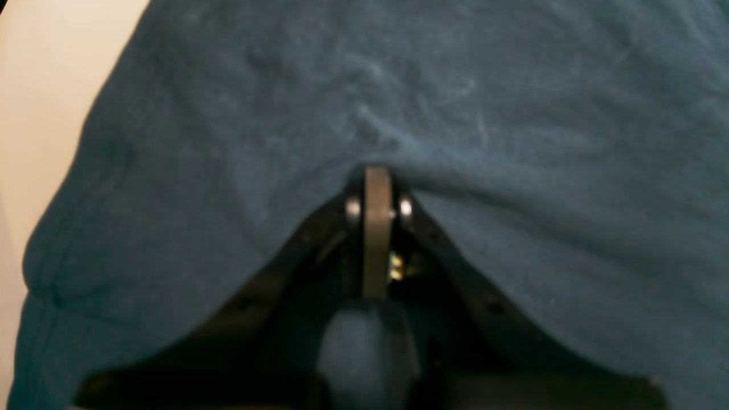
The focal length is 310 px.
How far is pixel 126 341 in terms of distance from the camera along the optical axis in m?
0.121

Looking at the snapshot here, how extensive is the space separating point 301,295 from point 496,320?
0.139ft

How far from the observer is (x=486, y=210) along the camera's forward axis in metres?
0.124

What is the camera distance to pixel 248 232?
0.408 feet

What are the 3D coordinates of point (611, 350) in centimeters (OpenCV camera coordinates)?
(10.0, 5.9, 12.7)

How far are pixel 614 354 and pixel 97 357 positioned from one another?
8.24 inches

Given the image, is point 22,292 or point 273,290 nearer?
point 273,290

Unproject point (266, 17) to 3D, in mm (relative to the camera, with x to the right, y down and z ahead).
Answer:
(-43, -79, 128)

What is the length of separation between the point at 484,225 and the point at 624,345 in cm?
7.8

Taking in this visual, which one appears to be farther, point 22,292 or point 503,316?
point 22,292

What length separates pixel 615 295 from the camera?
129 millimetres

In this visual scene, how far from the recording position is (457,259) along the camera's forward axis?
0.078 m

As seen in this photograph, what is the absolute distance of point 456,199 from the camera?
12.4cm

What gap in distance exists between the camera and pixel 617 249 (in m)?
0.128

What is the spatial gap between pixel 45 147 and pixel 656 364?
0.871 feet

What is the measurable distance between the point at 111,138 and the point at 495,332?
0.520ft

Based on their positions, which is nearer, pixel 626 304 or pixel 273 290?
pixel 273 290

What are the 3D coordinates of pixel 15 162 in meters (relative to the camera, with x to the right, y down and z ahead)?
(-0.146, -0.019, 0.124)

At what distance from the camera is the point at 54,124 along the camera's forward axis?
0.407ft

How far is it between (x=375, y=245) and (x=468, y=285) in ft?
0.119

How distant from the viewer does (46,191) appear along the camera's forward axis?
124 millimetres
